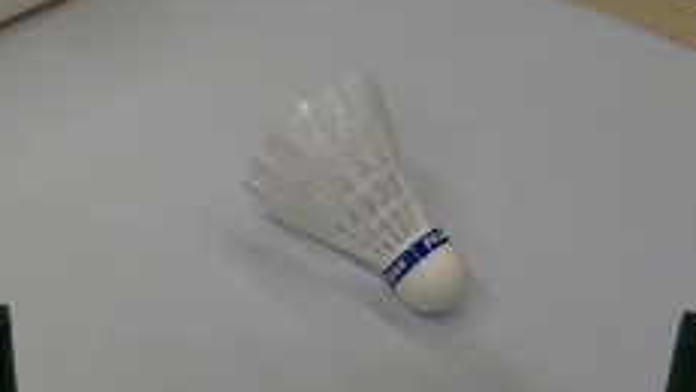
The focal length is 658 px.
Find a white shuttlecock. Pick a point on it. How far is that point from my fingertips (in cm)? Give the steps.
Where the fingertips would meet: pixel (321, 315), depth ≈ 11.2 cm
White shuttlecock: pixel (371, 194), depth ≈ 21.8 cm
Ahead = object depth − fingertip depth = 21.8 − 11.2 = 10.6 cm
Right of the fingertips ≈ 2.5 cm
Down from the fingertips ≈ -3.4 cm
Total distance = √(ahead² + right² + down²) = √(10.6² + 2.5² + (-3.4)²) = 11.4 cm
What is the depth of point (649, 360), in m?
0.212
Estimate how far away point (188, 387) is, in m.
0.215
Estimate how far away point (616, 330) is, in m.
0.220
